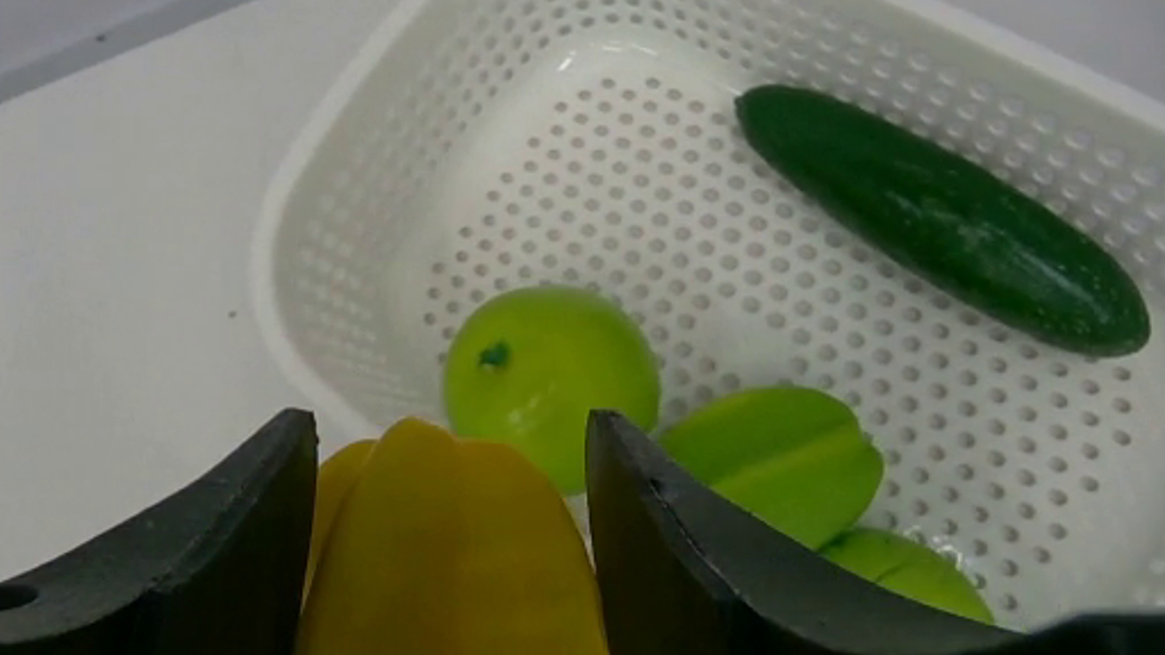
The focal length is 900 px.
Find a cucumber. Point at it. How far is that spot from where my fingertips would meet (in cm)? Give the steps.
Where the fingertips would meet: pixel (453, 426), depth ≈ 14.9 cm
Cucumber: pixel (954, 224), depth ≈ 32.1 cm
Ahead = object depth - fingertip depth = 32.1 - 14.9 = 17.2 cm
Right of the fingertips ≈ 17.7 cm
Down from the fingertips ≈ -5.0 cm
Distance = √(ahead² + right² + down²) = √(17.2² + 17.7² + (-5.0)²) = 25.2 cm
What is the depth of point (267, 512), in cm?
10.3
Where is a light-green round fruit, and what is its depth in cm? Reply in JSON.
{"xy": [544, 355], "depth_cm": 31.4}
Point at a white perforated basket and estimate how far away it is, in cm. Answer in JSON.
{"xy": [529, 128], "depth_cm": 42.3}
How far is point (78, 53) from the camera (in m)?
0.53
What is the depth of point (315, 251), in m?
0.37
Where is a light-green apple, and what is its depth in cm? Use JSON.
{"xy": [881, 558], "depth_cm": 28.4}
